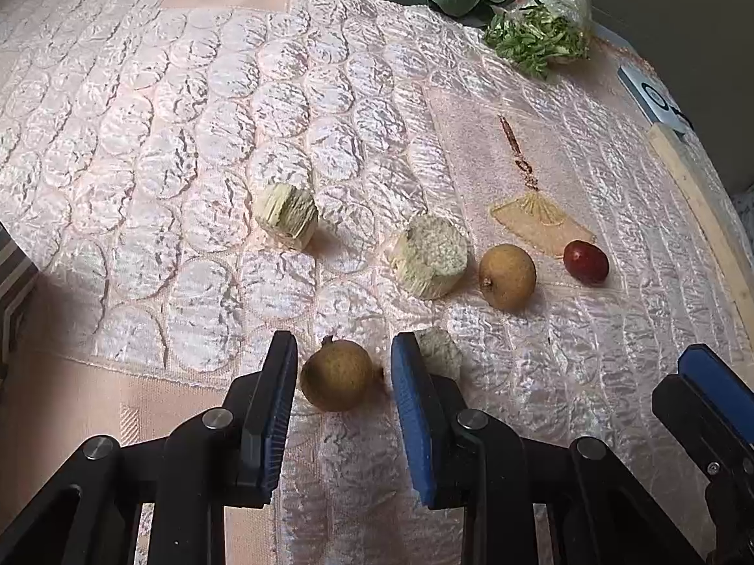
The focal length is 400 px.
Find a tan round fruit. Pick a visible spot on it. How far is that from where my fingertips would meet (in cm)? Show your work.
Where the fingertips would meet: pixel (340, 355), depth ≈ 13.1 cm
Tan round fruit: pixel (338, 372), depth ≈ 12.3 cm
Ahead = object depth − fingertip depth = 12.3 − 13.1 = -0.8 cm
Right of the fingertips ≈ -0.1 cm
Down from the fingertips ≈ 0.4 cm
Distance = √(ahead² + right² + down²) = √((-0.8)² + (-0.1)² + 0.4²) = 0.9 cm
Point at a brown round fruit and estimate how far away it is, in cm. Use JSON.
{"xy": [507, 269], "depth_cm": 15.3}
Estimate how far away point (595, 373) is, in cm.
16.1
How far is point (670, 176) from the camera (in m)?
0.271
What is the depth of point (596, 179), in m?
0.235
